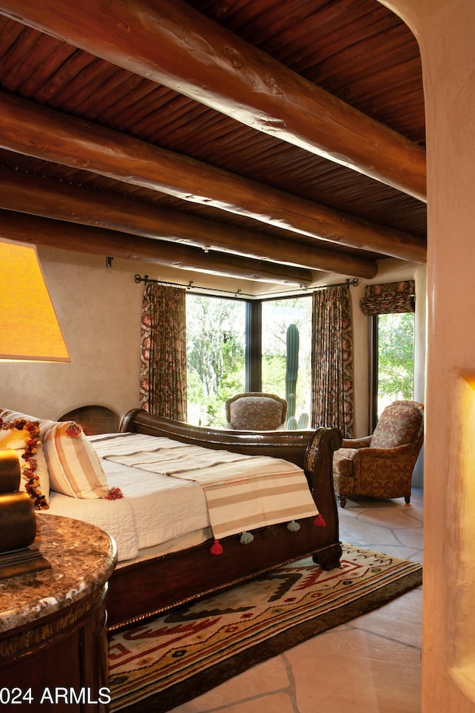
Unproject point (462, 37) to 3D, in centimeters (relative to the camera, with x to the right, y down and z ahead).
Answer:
(50, -71, 119)

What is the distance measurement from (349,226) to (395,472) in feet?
7.88

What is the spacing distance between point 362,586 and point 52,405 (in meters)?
3.72

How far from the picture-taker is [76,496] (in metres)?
2.50

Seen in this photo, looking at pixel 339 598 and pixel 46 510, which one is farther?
pixel 339 598

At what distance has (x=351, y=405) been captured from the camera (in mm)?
6583

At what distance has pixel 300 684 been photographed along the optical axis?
222cm

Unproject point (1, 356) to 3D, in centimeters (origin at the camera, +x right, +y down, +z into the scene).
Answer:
(-48, 0, 108)

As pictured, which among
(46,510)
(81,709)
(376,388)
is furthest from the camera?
(376,388)

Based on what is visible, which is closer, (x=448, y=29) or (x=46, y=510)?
(x=448, y=29)

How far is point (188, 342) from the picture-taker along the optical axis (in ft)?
23.3

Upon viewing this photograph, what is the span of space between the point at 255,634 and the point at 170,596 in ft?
1.52

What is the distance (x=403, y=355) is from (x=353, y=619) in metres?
4.20

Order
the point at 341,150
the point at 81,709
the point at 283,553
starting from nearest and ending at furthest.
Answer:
the point at 81,709
the point at 341,150
the point at 283,553

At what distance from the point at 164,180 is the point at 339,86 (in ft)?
3.97

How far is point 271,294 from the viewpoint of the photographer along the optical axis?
7.62 meters

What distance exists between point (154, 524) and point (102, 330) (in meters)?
3.74

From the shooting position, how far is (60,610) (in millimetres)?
1030

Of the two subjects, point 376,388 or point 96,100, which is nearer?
point 96,100

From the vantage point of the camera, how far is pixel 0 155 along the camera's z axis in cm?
350

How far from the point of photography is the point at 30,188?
3765 mm

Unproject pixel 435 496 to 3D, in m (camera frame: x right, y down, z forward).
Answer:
(0.48, 0.34, 1.28)

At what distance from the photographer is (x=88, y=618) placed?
1.13 meters
